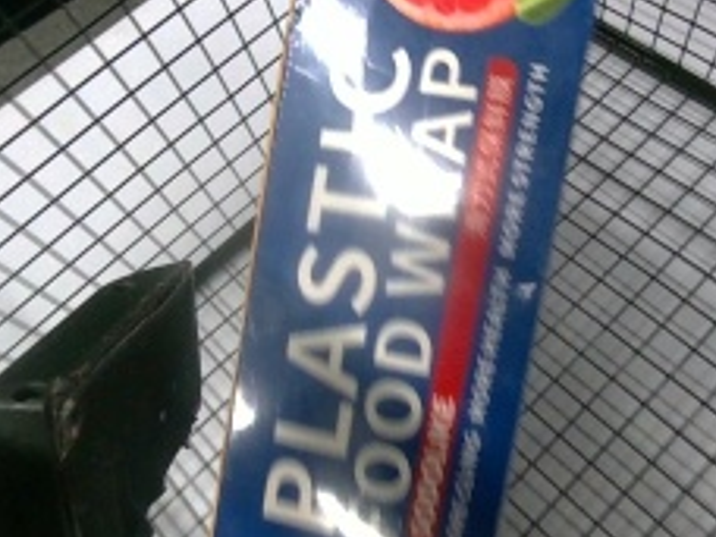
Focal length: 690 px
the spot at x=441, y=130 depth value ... 11 cm
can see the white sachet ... no
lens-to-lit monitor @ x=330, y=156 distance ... not in this picture
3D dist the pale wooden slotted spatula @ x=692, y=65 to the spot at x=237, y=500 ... not in frame
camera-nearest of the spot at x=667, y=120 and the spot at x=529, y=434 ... the spot at x=529, y=434
